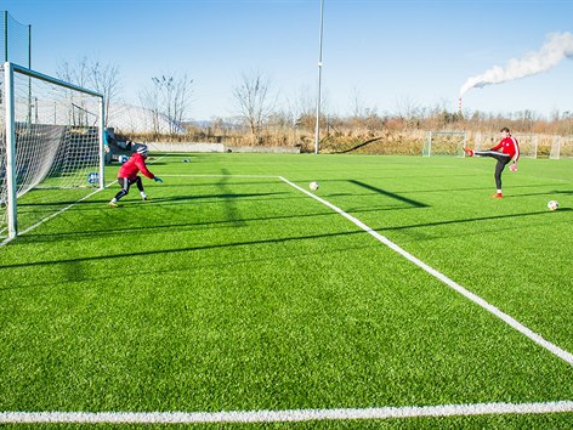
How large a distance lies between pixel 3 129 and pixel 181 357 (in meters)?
9.47

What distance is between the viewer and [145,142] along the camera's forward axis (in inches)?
1680

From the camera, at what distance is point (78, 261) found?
250 inches

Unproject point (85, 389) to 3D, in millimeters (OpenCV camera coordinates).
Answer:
(-1317, 1145, 3187)

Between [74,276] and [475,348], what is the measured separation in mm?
4442

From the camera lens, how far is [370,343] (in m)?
3.92

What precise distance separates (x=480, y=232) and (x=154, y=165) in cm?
1931

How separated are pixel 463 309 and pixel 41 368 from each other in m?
3.72

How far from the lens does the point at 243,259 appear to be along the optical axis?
21.5 ft

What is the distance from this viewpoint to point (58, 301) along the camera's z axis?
4.82 meters

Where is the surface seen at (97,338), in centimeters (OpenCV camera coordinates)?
(-155, 101, 398)

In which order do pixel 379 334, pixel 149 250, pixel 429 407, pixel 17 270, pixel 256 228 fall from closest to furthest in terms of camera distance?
pixel 429 407, pixel 379 334, pixel 17 270, pixel 149 250, pixel 256 228

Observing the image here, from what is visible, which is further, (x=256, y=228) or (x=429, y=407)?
(x=256, y=228)

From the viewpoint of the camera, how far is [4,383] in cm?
325

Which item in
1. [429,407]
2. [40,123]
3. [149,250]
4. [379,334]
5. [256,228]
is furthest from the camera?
[40,123]

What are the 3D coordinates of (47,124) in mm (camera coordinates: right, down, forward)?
(-7733, -2938, 15793)

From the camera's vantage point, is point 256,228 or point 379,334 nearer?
point 379,334

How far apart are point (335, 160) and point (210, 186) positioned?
18.2 m

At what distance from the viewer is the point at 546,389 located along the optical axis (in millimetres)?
3206

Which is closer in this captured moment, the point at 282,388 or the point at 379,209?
the point at 282,388

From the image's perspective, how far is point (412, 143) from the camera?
5244cm

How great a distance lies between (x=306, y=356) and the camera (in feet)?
12.0

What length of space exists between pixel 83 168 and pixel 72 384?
20466 mm
